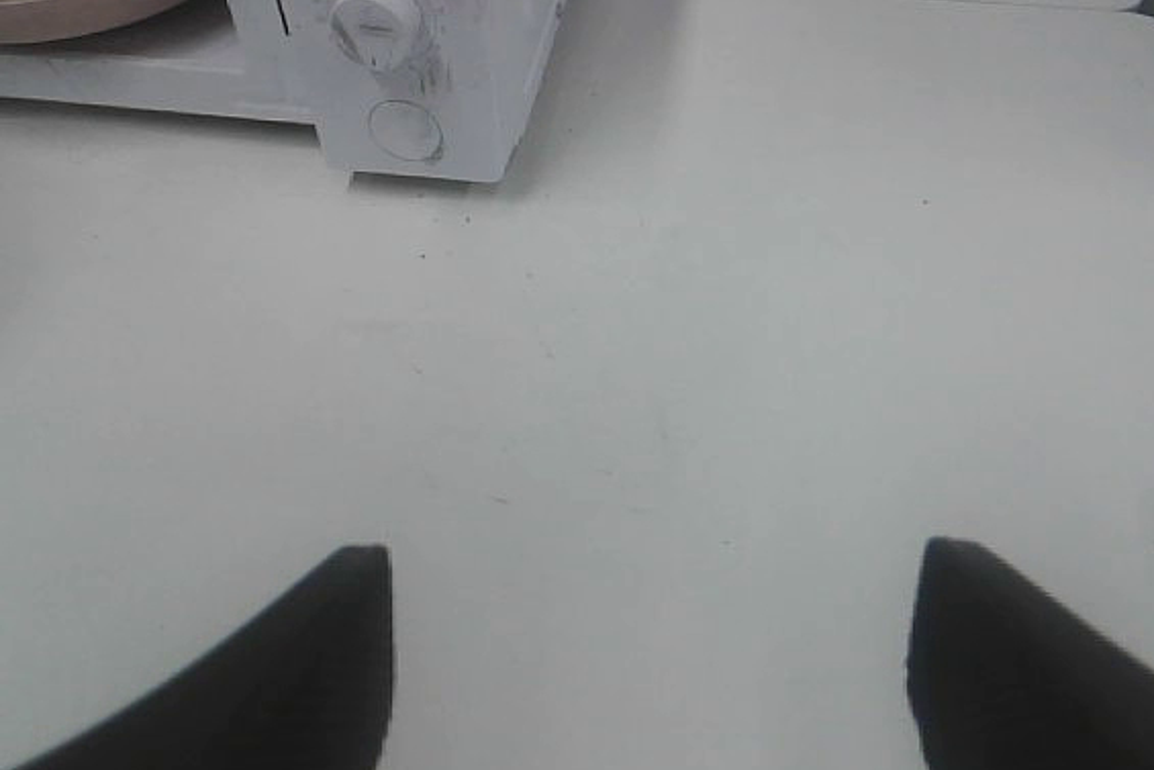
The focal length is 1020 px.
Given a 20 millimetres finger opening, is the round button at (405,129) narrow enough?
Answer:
No.
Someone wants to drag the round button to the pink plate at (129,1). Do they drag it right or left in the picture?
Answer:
Left.
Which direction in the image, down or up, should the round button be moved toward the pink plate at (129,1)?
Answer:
Up.
